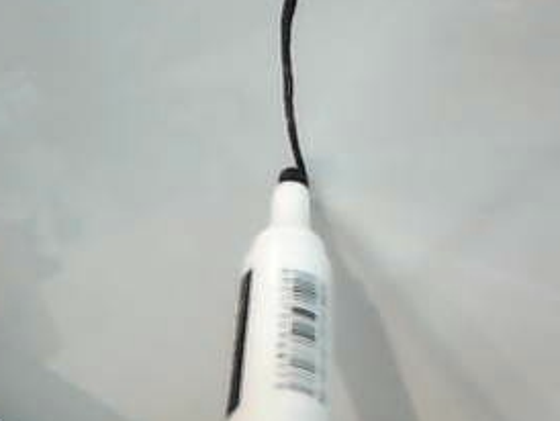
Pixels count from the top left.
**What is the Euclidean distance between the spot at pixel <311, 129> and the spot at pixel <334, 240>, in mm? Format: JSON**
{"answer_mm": 22}

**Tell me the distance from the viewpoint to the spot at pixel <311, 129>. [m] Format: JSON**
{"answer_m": 0.173}

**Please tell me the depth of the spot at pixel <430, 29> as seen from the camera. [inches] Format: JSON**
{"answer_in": 5.6}

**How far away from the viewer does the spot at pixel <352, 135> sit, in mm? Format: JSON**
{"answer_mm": 165}

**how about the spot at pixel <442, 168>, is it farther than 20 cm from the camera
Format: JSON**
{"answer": false}

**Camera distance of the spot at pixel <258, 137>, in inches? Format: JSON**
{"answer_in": 7.4}

